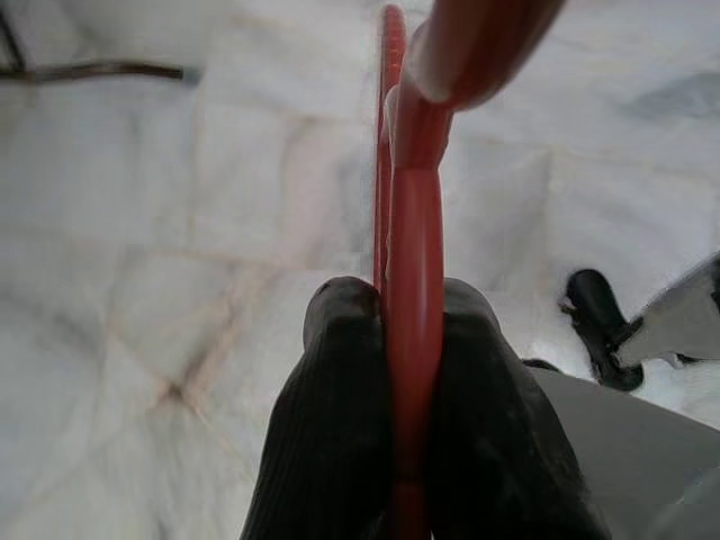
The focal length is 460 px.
1. How much distance separates the camera from the spot at pixel (99, 120)? Measure in cm. Tell me briefly.
It's about 81.8 centimetres away.
2. What's the depth to the red bar @ (414, 260)? Measure in cm. Tell me briefly.
The depth is 6.6 centimetres.
3. what depth is the spot at pixel (217, 287) at
Measure in cm. Tell me briefly.
Depth: 70.1 centimetres.
